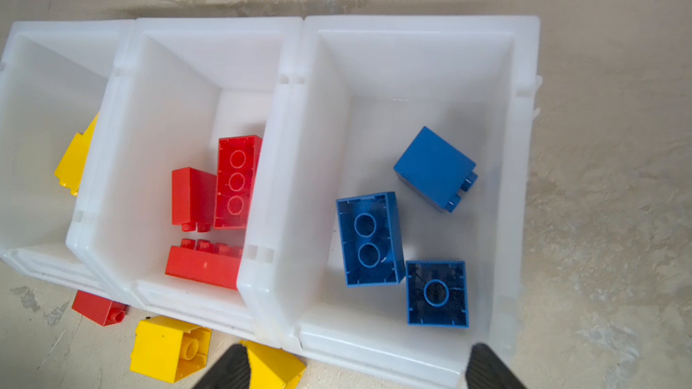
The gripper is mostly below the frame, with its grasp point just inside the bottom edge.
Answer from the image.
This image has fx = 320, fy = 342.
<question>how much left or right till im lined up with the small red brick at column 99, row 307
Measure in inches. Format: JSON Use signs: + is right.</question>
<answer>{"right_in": -8.3}</answer>
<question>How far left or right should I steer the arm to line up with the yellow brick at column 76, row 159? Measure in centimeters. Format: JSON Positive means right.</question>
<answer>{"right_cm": -23.9}</answer>
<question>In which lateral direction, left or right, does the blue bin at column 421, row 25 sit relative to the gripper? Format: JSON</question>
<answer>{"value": "right"}</answer>
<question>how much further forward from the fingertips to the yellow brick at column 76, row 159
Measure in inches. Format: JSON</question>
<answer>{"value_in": 7.3}</answer>
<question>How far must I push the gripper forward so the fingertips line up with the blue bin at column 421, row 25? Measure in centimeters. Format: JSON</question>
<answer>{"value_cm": 11.6}</answer>
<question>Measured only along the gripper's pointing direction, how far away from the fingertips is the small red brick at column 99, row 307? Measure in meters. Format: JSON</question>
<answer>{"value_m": 0.128}</answer>
